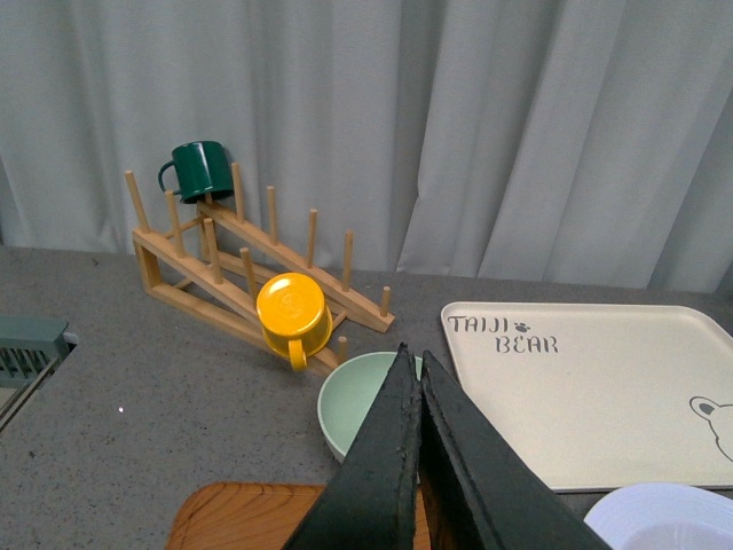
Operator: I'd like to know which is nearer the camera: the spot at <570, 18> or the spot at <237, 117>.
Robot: The spot at <570, 18>.
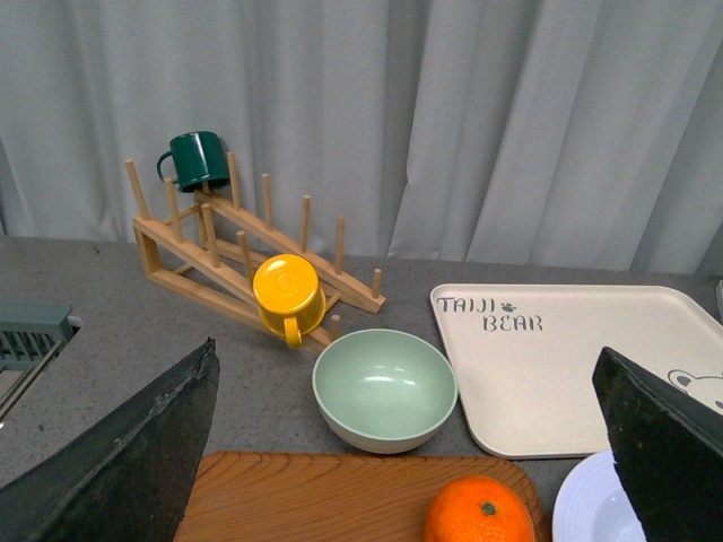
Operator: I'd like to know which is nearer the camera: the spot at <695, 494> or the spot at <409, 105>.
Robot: The spot at <695, 494>.
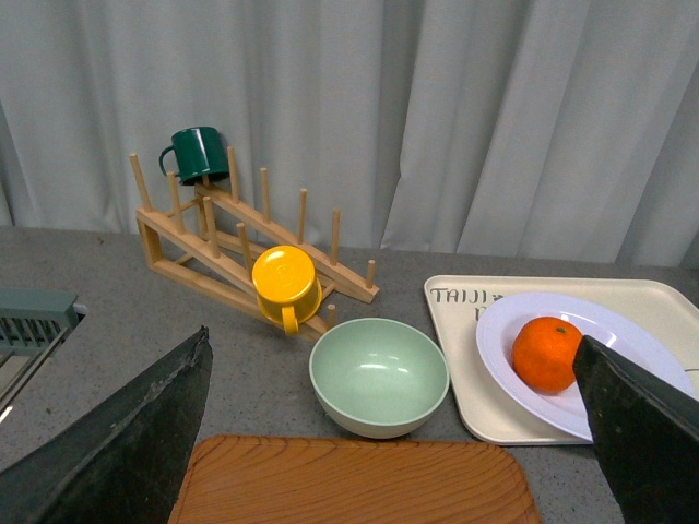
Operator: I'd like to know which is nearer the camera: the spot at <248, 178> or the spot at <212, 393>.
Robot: The spot at <212, 393>.
